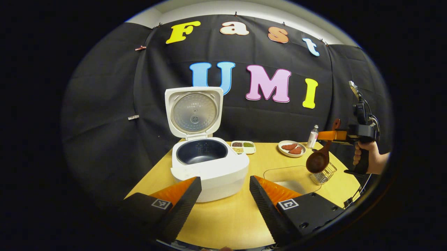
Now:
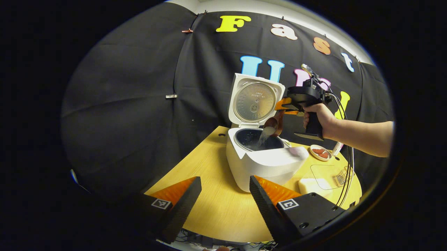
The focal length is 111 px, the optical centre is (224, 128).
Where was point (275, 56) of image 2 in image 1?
[225, 57]
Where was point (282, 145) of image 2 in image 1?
[225, 154]
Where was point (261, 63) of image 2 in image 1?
[210, 67]
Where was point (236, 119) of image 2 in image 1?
[180, 133]
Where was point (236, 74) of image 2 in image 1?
[166, 91]
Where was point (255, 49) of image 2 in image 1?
[204, 54]
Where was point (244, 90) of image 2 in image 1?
[178, 104]
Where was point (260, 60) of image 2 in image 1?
[209, 65]
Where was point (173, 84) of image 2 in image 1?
[133, 105]
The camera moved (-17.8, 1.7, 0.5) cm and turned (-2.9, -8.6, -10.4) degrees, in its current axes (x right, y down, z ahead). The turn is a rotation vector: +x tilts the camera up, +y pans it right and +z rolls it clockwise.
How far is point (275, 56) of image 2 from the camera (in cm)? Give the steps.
Same point in image 1: (225, 57)
Lens distortion: too large to triangulate
Estimated depth: about 60.5 cm
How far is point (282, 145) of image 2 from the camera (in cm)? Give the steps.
Same point in image 1: (225, 154)
Lens distortion: too large to triangulate
Estimated depth: about 40.2 cm
